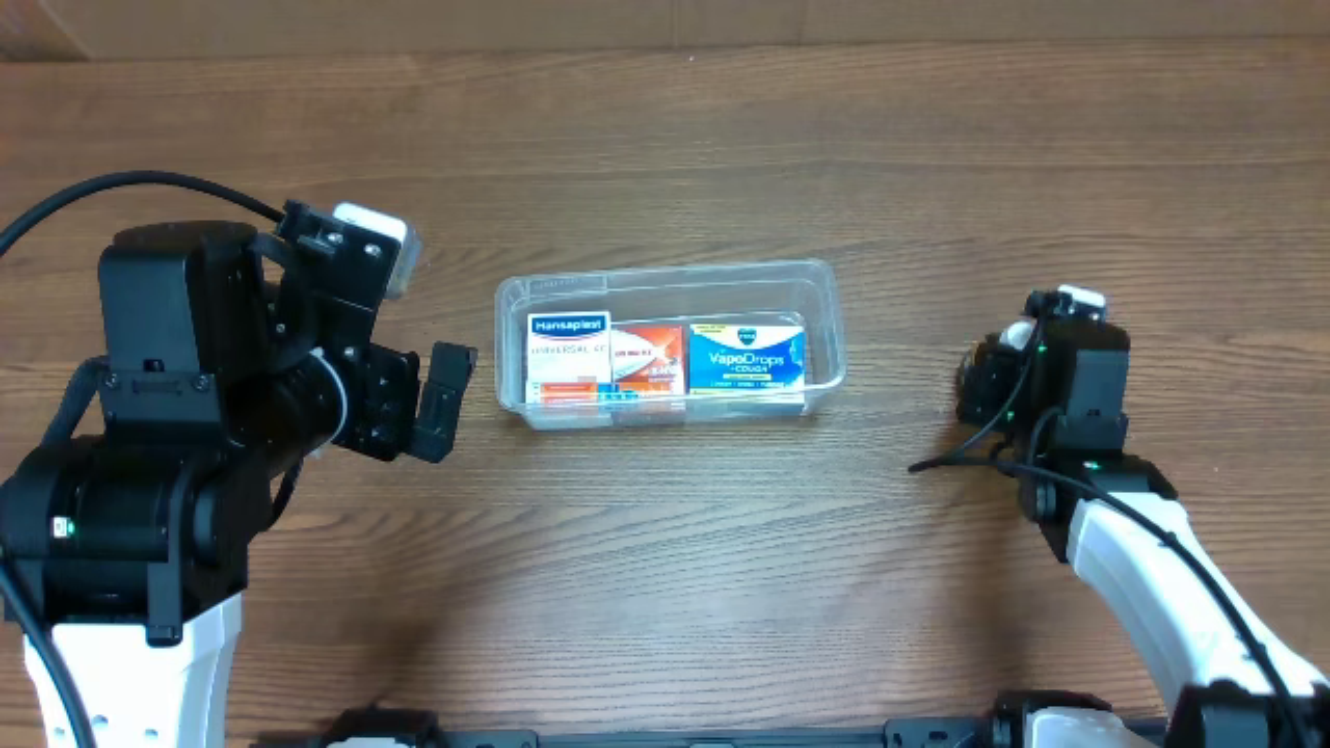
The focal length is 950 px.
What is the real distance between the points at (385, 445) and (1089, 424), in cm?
47.1
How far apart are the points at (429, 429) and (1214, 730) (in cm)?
41.5
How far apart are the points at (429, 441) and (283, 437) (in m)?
0.104
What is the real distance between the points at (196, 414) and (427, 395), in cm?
14.8
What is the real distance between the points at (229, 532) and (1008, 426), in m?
0.586
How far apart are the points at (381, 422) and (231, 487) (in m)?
0.148
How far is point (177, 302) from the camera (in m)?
0.377
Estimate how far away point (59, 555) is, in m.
0.344
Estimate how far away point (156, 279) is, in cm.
37.4
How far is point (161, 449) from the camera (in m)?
0.360
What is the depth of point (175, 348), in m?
0.383
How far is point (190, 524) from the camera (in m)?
0.350
